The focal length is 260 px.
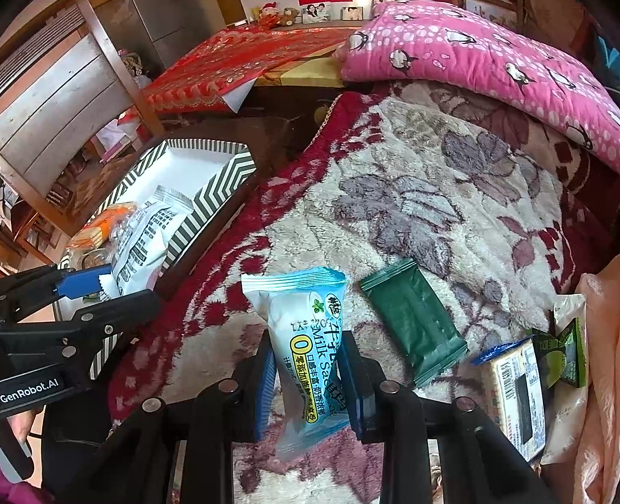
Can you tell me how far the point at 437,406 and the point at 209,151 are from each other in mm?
376

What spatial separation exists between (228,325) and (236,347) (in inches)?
0.91

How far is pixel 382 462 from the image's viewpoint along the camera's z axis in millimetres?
132

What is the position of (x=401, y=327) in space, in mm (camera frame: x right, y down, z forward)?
(69, 56, 176)

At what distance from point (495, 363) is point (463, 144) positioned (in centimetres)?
27.9

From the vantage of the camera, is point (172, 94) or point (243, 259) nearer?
point (243, 259)

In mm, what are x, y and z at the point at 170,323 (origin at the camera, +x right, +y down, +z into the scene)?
(-149, 74, 235)

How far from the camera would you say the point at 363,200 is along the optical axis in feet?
0.822

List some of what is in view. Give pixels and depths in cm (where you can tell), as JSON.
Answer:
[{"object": "light blue milk snack packet", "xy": [309, 337], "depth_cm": 9.6}, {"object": "red cloth", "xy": [246, 62], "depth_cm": 66.7}, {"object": "peach cloth", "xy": [609, 358]}, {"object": "dark green packet", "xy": [413, 321], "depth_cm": 17.7}, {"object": "wooden chair", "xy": [59, 96]}, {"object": "pink penguin pillow", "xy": [496, 62]}]

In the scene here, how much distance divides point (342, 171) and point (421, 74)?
0.220 m

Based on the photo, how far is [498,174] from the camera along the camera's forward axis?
26.5 centimetres

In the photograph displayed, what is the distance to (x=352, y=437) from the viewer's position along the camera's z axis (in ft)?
0.478

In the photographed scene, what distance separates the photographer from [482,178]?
0.262m

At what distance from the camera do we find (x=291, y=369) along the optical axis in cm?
9.0

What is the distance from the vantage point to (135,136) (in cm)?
127.3

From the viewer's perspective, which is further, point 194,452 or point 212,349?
point 212,349

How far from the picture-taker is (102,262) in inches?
9.45

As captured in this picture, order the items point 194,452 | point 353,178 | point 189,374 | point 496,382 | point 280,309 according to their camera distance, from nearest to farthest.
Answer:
point 194,452
point 280,309
point 496,382
point 189,374
point 353,178
